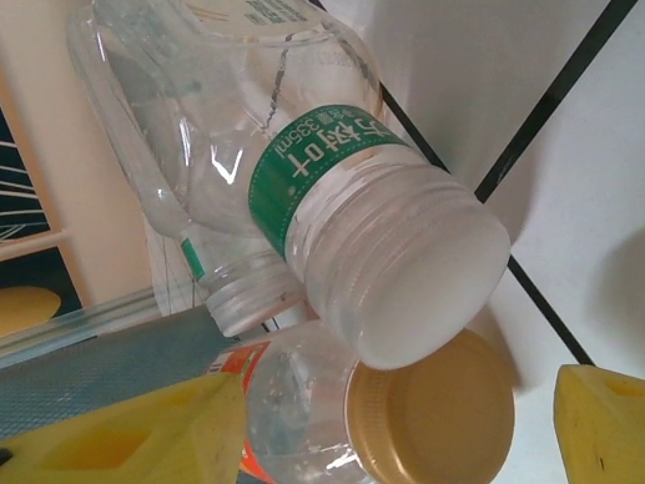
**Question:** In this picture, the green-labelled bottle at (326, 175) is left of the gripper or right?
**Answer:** Left.

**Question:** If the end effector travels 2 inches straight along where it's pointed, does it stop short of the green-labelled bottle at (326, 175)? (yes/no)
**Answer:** No.

